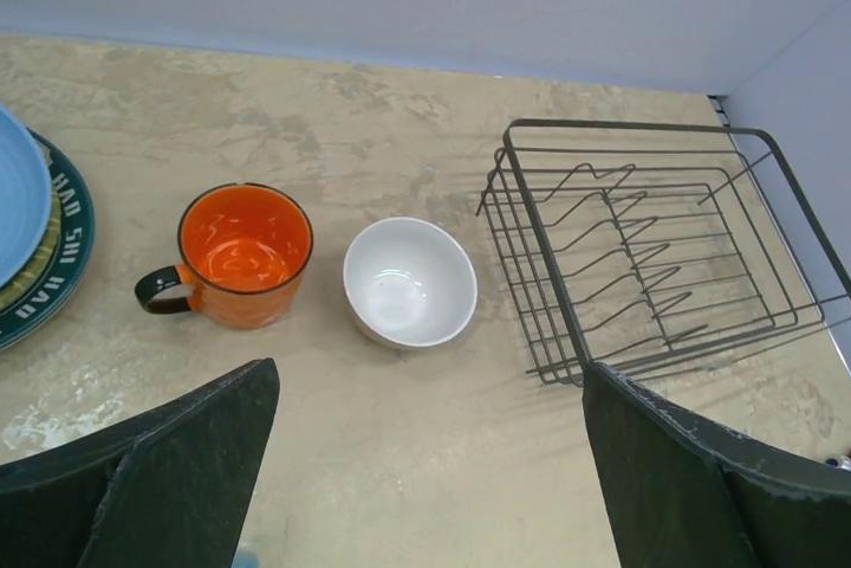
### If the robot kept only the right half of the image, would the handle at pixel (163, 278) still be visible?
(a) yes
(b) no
b

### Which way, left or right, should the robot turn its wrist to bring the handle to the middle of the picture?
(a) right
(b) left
b

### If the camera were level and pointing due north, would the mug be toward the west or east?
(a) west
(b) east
a

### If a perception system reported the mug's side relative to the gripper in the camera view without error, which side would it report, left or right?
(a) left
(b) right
a

